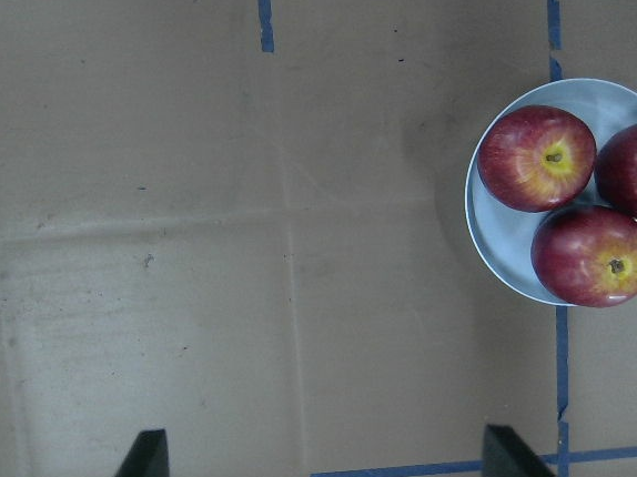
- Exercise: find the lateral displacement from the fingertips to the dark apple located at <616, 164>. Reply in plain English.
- With respect to the gripper tips, the lateral displacement of the dark apple located at <616, 164> is 0.235 meters right.
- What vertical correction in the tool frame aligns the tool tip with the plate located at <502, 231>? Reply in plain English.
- The TCP, moving up or down in the tool frame to center on the plate, needs to go 0.053 meters up.
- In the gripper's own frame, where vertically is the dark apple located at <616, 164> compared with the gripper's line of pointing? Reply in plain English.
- Aligning the fingers with the dark apple located at <616, 164>, as seen in the wrist camera, takes a vertical move of 0.104 meters up.
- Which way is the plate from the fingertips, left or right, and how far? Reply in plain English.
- Centering the tool tip on the plate calls for a sideways translation of 0.166 meters right.
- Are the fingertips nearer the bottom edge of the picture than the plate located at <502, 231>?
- Yes.
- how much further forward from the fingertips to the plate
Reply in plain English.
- In the gripper's forward direction, the gap from the tips to the plate measures 0.266 meters.
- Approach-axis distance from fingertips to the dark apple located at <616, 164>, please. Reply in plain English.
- Moving straight along its axis, the tool tip reaches the level of the dark apple located at <616, 164> after 0.231 meters.
